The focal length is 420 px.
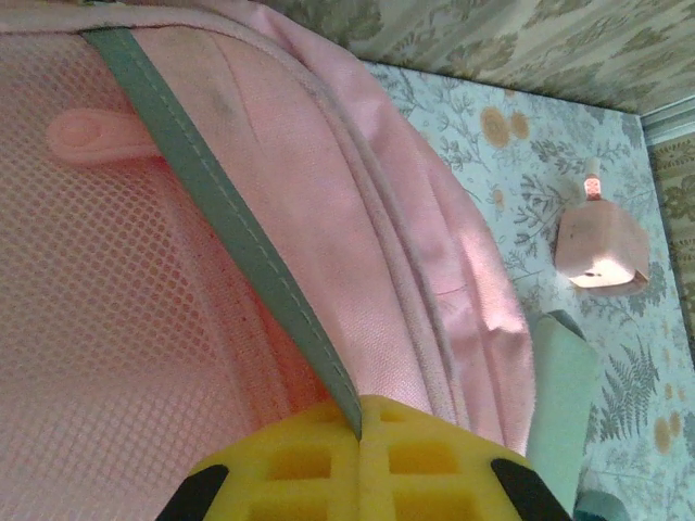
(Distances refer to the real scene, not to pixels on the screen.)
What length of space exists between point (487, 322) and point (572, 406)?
19.3 centimetres

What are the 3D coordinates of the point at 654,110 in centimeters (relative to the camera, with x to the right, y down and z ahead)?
(42.6, -21.2, 58.8)

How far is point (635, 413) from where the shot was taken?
460 millimetres

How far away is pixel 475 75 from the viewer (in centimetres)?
37.6

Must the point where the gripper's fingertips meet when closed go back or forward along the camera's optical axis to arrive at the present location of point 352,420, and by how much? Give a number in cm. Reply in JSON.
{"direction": "back", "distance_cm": 1.9}

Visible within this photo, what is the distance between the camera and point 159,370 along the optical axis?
0.111 metres

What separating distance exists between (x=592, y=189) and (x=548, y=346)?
170 millimetres

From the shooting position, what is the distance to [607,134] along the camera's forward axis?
20.29 inches

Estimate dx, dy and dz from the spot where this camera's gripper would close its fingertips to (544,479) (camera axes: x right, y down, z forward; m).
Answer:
(0.130, 0.114, 0.191)

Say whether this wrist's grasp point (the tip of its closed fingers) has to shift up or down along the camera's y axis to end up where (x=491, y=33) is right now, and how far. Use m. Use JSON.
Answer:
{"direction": "up", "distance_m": 0.204}

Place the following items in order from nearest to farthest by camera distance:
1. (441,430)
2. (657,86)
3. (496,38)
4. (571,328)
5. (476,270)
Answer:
(441,430) → (476,270) → (496,38) → (571,328) → (657,86)

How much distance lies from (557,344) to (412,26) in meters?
0.252

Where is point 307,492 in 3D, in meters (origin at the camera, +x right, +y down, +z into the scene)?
(-0.006, 0.032, 0.059)

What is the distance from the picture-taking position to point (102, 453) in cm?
10.3

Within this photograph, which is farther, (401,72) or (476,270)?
(401,72)

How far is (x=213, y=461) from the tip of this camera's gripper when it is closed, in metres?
0.037

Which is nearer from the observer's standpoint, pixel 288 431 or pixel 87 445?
pixel 288 431

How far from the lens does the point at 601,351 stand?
1.434 feet

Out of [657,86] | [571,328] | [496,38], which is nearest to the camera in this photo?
[496,38]

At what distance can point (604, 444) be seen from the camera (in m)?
0.416

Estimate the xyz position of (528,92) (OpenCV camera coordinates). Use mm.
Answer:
(183, -175, 435)

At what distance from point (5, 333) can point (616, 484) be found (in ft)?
1.685

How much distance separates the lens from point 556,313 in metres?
0.361

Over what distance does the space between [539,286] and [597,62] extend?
8.67 inches

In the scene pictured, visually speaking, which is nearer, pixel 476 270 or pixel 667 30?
pixel 476 270

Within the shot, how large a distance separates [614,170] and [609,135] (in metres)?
0.047

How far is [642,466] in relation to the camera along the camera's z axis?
17.80 inches
